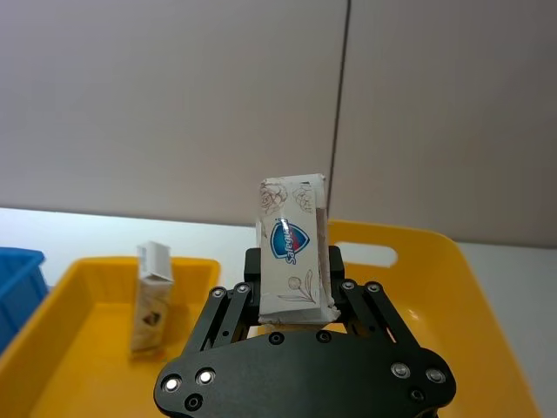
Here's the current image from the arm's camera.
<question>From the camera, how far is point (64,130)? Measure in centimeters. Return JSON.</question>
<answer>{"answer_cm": 52.9}</answer>
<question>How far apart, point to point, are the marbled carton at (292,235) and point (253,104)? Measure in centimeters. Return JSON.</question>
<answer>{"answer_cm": 38.9}</answer>
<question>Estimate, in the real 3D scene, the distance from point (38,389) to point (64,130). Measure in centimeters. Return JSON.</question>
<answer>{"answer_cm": 37.2}</answer>
